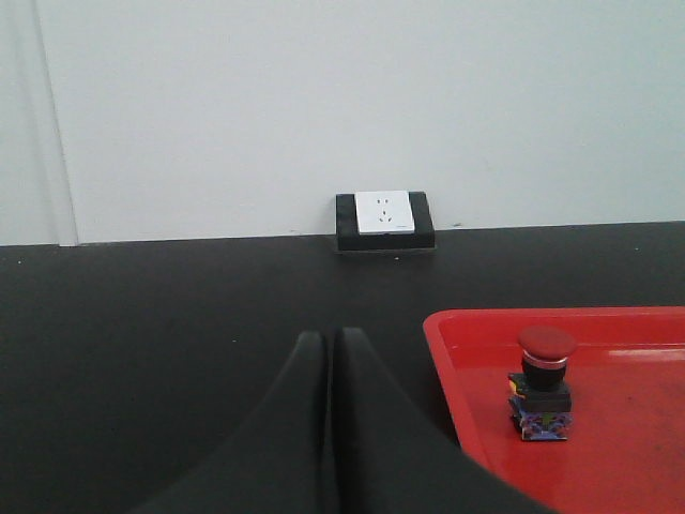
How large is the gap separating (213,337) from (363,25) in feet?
1.648

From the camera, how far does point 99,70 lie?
2.582 ft

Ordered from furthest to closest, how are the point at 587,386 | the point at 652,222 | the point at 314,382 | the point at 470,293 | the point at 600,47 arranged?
the point at 652,222 > the point at 600,47 > the point at 470,293 > the point at 587,386 > the point at 314,382

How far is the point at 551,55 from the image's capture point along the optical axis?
79.9 cm

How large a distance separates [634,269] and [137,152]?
0.731 m

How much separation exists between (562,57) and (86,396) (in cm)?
77.0

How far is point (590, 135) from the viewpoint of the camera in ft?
2.754

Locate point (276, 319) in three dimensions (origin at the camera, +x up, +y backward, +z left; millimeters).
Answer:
(-95, -587, 61)

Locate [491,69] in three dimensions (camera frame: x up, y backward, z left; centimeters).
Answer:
(24.9, -80.3, -24.2)

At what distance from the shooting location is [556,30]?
0.788 metres

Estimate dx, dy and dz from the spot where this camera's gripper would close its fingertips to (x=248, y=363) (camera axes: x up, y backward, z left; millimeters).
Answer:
(-93, -381, 79)

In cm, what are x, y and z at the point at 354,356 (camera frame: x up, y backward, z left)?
(-2.4, -10.2, -0.4)

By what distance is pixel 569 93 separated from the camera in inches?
32.21

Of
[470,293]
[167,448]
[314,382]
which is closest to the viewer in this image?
[314,382]

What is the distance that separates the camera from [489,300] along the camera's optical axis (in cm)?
62.0

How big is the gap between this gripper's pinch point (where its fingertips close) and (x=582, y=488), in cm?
30.1

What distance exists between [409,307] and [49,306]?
0.428 metres

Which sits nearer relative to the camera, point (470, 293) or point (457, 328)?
point (457, 328)

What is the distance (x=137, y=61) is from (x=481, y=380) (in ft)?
2.140

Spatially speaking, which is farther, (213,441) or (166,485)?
(213,441)

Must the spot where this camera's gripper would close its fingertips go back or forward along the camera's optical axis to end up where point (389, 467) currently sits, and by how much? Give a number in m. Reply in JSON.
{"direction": "back", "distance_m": 0.052}

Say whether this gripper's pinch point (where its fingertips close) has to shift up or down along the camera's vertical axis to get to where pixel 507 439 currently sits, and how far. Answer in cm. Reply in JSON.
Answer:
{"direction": "down", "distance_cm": 11.9}

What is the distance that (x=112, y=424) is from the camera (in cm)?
42.3

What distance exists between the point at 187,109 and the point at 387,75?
0.309 meters

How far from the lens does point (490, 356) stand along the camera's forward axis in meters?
0.495

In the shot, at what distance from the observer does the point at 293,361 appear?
10.1 centimetres

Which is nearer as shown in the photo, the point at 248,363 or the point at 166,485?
the point at 166,485
